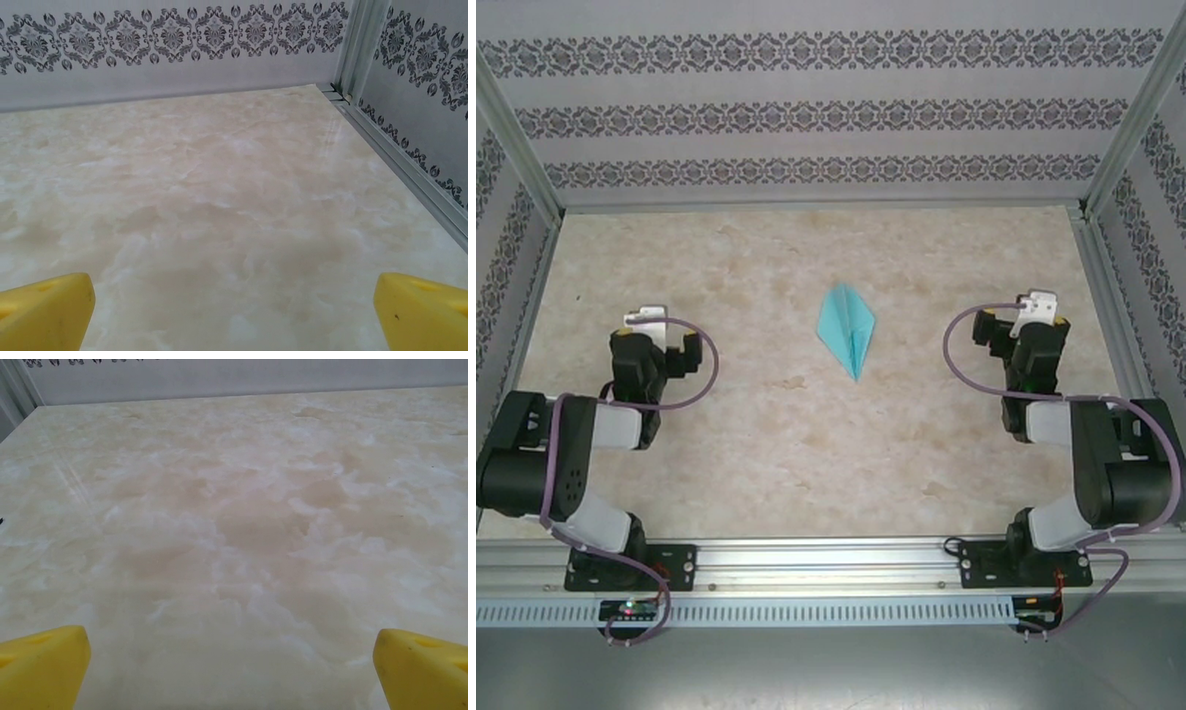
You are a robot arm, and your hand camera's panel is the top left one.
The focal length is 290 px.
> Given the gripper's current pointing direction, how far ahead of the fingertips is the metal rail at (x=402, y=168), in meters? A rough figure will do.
0.21 meters from the fingertips.
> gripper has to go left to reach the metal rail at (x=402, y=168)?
no
